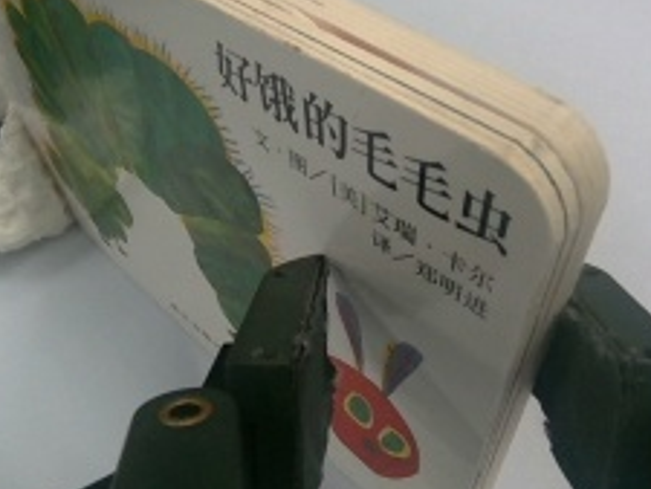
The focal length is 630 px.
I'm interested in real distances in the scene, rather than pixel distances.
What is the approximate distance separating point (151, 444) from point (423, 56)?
52 mm

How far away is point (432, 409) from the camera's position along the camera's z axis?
9.9cm

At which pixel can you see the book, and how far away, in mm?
(342,140), 78 mm

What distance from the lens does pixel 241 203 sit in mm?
111

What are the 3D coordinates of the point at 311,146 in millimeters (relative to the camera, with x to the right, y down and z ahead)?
(-2, -13, 83)

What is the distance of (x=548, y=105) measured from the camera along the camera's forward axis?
2.58 inches

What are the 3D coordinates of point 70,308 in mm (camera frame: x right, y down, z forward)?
(-85, 21, 216)

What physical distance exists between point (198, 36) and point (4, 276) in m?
0.174

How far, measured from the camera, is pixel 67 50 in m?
0.140

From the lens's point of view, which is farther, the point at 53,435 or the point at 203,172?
the point at 53,435

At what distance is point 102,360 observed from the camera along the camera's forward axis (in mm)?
202

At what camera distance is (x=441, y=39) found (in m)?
0.309

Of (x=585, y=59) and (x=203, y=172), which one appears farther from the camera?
(x=585, y=59)

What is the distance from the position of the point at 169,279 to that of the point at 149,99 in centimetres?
8.5

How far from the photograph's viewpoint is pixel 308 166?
0.086 meters

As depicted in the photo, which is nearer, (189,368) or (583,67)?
(189,368)

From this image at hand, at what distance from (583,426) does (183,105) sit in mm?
76

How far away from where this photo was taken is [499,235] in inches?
2.67
